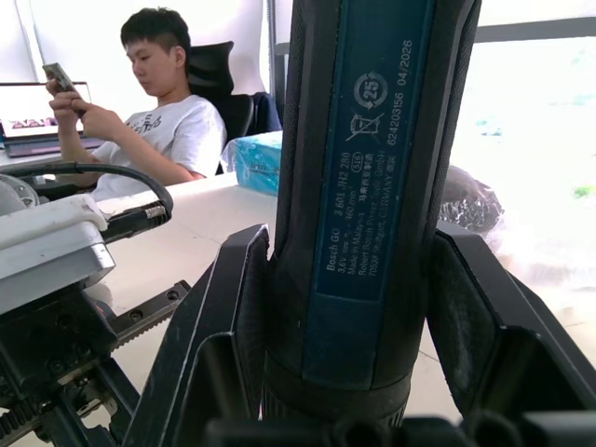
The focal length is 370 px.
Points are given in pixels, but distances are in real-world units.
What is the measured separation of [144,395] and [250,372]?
0.020 metres

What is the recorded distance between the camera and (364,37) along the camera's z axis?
0.061m

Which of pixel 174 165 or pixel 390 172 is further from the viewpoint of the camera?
pixel 174 165

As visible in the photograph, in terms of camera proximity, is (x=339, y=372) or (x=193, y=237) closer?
(x=339, y=372)

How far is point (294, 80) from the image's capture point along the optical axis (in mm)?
68

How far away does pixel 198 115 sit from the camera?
100.4 cm

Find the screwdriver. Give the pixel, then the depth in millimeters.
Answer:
(368, 186), 67 millimeters

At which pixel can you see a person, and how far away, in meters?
(154, 122), 1.028 meters

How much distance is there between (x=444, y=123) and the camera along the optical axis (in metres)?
0.065

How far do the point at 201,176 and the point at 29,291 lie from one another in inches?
34.30

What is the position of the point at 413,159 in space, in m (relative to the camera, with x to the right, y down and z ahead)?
(0.021, -0.011, 0.065)

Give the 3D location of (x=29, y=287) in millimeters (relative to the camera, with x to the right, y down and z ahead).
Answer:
(-75, 18, 101)

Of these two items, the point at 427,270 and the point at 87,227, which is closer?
the point at 427,270

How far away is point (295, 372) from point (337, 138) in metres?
0.053

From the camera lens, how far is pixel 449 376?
0.238ft

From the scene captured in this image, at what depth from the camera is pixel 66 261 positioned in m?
0.103

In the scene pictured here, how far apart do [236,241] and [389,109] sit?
0.043 m

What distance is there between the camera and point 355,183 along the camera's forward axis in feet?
0.220

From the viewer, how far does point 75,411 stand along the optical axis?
13.7 cm
